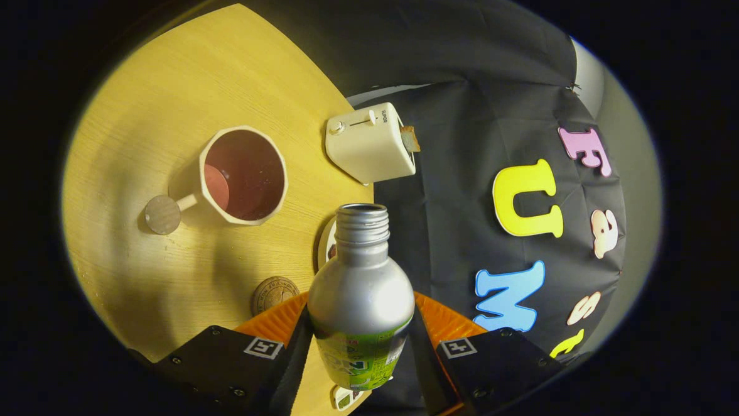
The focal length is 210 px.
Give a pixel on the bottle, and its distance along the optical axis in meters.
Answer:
(360,294), 0.092 meters

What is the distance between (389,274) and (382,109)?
388 millimetres

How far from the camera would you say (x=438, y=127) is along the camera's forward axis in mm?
756

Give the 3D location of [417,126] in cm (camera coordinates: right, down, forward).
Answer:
(20.2, -38.9, 78.2)

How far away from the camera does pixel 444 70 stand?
0.697 meters

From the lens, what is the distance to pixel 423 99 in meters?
0.809

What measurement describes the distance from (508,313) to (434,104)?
3.351ft

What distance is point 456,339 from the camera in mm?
70

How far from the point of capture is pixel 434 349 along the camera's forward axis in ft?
0.227

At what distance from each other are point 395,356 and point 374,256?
0.092m

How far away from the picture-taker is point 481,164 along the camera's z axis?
0.676 meters

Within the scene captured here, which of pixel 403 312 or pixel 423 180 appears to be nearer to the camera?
pixel 403 312

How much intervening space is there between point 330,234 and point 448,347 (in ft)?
1.020

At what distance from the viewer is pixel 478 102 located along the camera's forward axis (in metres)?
0.729

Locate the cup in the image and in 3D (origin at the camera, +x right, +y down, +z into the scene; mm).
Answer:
(244,175), at (-124, -38, 176)

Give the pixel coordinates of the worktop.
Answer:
(164, 105)

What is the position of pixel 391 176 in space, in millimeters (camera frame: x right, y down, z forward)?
(56, -93, 517)

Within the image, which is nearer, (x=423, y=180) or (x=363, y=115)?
(x=363, y=115)

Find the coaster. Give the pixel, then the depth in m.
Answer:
(275, 294), 0.230 m

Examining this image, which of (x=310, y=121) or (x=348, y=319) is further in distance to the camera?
(x=310, y=121)

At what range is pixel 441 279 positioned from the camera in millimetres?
626

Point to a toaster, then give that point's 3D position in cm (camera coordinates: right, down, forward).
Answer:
[370,142], at (0.2, -14.8, 39.0)
